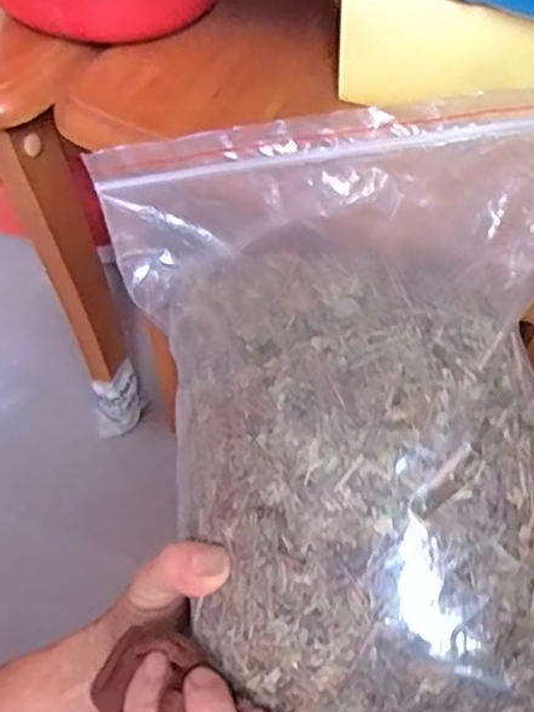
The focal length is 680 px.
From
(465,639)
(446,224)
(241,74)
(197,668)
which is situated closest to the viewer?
(465,639)

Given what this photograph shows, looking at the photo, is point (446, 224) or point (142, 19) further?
point (142, 19)

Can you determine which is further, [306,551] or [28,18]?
[28,18]

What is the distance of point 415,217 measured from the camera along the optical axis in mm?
341

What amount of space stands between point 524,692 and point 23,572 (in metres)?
0.639

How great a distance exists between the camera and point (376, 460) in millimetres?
261

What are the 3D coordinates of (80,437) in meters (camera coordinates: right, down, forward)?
(-0.216, 0.100, 0.825)

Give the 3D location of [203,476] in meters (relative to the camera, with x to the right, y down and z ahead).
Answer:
(-0.027, 0.054, 0.300)

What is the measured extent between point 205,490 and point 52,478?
0.560 meters

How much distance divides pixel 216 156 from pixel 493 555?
235mm

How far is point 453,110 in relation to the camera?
328mm

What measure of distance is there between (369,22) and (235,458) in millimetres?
304

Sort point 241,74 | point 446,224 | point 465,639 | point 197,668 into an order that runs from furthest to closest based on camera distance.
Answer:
point 241,74, point 446,224, point 197,668, point 465,639

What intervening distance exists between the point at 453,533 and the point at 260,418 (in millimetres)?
92

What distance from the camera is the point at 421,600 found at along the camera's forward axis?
0.253 meters

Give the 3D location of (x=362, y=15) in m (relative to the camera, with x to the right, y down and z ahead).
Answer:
(0.061, -0.208, 0.442)

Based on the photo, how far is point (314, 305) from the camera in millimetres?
314

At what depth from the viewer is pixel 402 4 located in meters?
0.433

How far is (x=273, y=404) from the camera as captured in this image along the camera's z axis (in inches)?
11.13

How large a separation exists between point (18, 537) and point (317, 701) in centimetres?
59.6

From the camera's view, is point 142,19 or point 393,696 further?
point 142,19

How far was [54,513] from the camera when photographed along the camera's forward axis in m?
0.791

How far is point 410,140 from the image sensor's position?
1.111ft
